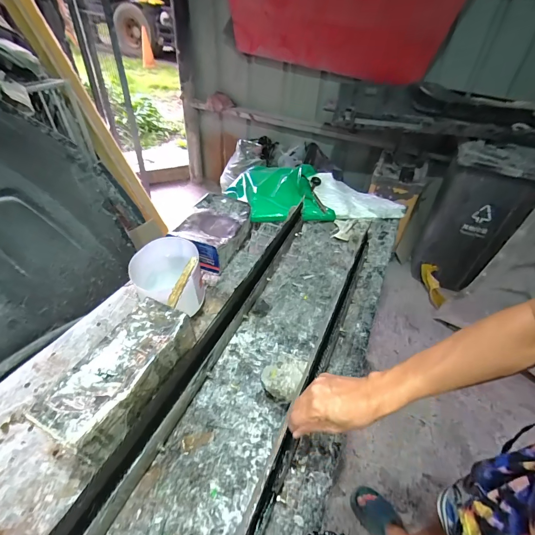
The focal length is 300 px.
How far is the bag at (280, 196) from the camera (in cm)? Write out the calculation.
Endpoints: (224, 193), (335, 218)
Physical size ≈ 41.2 cm
Size in the image = √((335 − 224)² + (218 − 193)²) = 114 px
Distance = focal length × physical size ÷ size in the image = 300 × 41.2 ÷ 114 = 108.4 cm
